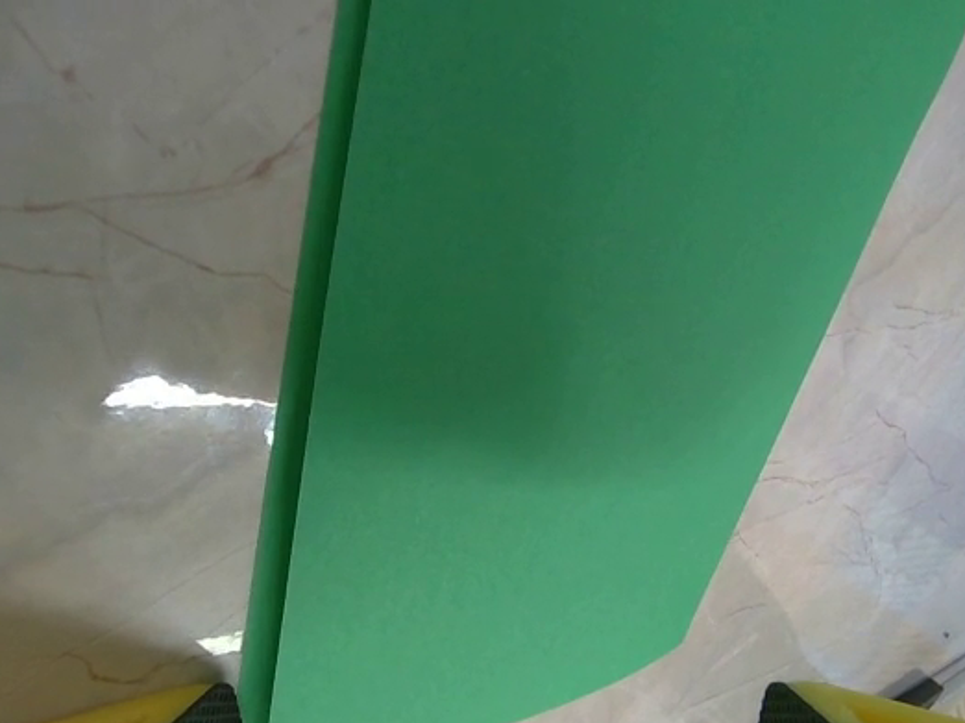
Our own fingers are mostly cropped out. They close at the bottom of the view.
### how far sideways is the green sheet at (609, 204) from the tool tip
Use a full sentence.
Measured left/right from the fingertips, the green sheet at (609, 204) sits 0.5 inches right.

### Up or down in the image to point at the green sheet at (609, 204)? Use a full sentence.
In the camera picture, the vertical way to aim at the green sheet at (609, 204) is up.

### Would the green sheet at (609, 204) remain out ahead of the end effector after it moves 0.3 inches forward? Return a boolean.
True

